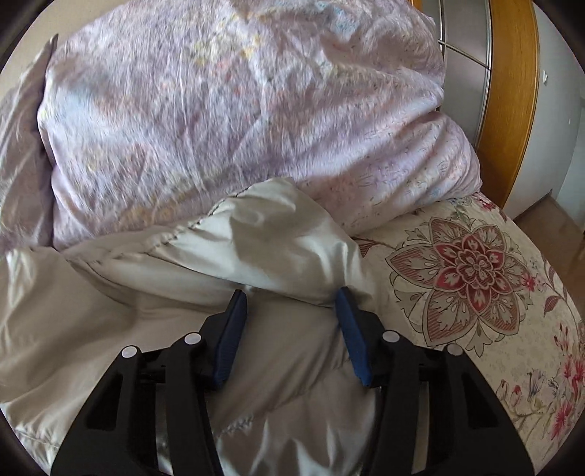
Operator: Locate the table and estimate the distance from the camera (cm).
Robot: I don't see any table in this image.
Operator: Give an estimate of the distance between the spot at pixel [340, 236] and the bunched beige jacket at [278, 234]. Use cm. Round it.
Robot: I'd say 3 cm.
